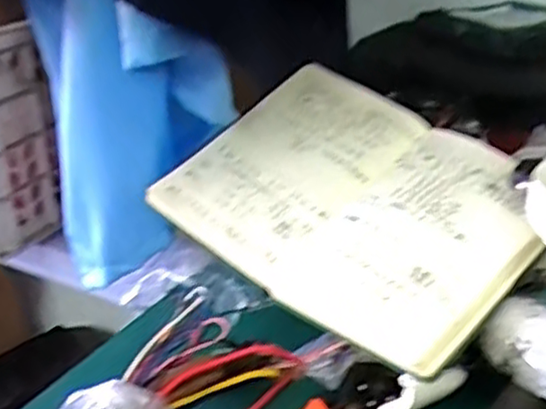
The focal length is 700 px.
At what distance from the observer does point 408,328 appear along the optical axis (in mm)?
453

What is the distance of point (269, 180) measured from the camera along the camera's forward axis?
586 millimetres

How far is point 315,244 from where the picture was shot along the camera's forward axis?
533mm

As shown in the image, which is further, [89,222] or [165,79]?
[89,222]

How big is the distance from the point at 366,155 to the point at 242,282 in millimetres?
151

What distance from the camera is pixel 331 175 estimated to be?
578mm

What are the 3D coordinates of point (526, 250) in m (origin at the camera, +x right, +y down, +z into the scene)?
(0.180, 0.033, 0.491)

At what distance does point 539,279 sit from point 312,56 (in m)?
0.32

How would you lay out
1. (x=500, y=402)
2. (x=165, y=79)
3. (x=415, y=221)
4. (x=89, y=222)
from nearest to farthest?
1. (x=500, y=402)
2. (x=415, y=221)
3. (x=165, y=79)
4. (x=89, y=222)

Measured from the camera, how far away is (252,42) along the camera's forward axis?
23.69 inches

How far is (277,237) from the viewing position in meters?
0.55

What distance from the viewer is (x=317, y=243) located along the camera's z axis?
1.751 feet

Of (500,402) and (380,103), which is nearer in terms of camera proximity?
(500,402)

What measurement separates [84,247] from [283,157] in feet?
0.75

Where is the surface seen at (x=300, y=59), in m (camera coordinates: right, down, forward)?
(0.026, -0.138, 0.666)

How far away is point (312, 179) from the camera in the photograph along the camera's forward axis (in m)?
0.58

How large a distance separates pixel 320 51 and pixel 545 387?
0.39m

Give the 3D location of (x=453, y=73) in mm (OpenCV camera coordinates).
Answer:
(215, -155, 825)

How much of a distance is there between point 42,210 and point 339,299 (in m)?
0.56

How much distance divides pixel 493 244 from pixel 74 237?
16.51 inches

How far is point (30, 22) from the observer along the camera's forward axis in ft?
2.20

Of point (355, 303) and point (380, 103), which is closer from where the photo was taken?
point (355, 303)

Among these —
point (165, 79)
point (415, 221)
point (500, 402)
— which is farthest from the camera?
point (165, 79)
